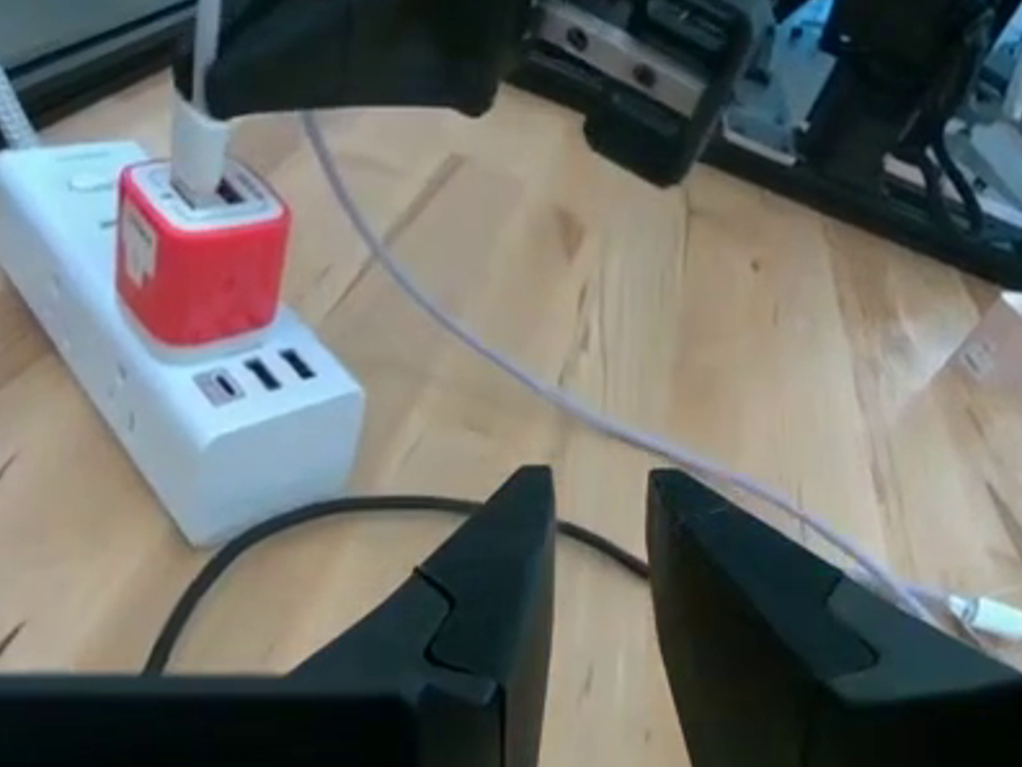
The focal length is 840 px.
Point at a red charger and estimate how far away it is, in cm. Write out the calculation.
Location: (202, 262)
Edges: (116, 252), (283, 258)
Size in the image = √((283 − 116)² + (258 − 252)²) = 167 px
True size ≈ 4.0 cm
Depth = focal length × true size ÷ size in the image = 840 × 4.0 ÷ 167 = 20.1 cm
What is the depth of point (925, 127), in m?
0.520
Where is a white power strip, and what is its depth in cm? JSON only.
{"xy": [215, 422], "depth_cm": 19.3}
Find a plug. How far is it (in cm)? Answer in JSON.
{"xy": [205, 148], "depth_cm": 18.6}
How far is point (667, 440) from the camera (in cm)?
31.1
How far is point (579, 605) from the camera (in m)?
0.238
